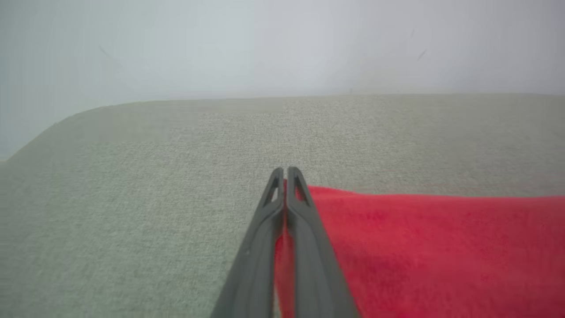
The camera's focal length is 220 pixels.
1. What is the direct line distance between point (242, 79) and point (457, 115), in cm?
Looks like 33.9 cm.
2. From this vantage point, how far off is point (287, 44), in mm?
Its depth is about 361 mm.
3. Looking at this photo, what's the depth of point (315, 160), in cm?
Maybe 17.9 cm.
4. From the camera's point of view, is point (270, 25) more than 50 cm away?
No
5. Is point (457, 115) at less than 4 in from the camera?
No
